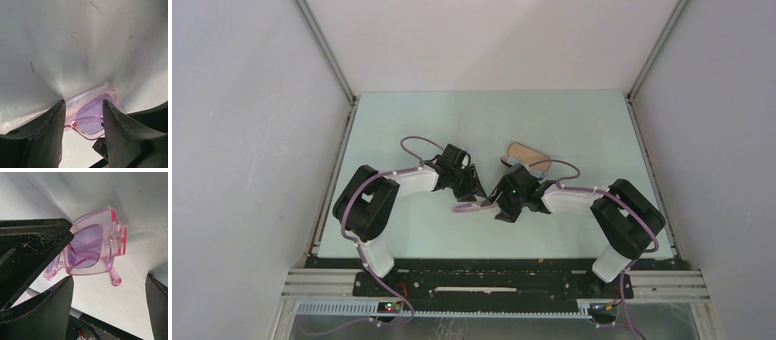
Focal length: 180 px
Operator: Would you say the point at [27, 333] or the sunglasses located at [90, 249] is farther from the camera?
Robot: the sunglasses located at [90, 249]
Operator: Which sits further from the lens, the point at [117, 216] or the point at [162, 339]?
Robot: the point at [117, 216]
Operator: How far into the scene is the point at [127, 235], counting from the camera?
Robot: 12.8 centimetres
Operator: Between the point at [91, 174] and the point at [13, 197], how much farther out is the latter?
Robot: 11.0 centimetres
